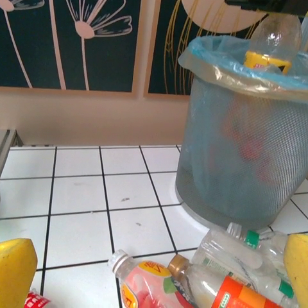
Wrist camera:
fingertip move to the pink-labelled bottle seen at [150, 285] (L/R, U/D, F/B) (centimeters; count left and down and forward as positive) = 1, 20, 13
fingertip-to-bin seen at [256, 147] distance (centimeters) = 28
